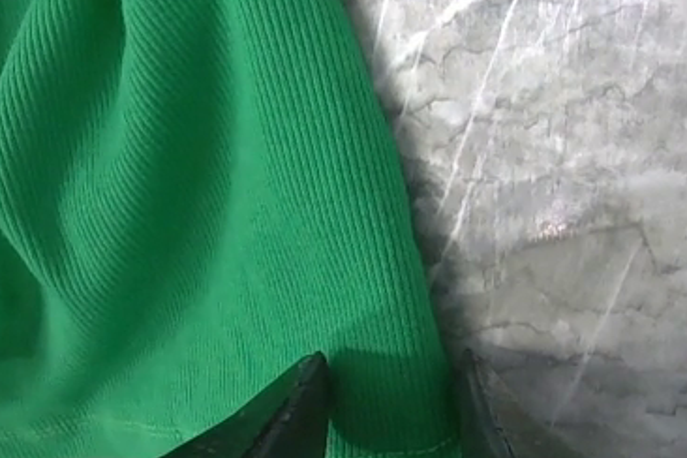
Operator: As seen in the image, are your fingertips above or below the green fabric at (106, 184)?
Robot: below
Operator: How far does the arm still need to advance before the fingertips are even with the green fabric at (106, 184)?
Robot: roughly 1.5 inches
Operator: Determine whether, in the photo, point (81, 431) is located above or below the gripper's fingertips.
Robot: below
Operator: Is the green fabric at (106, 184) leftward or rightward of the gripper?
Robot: left
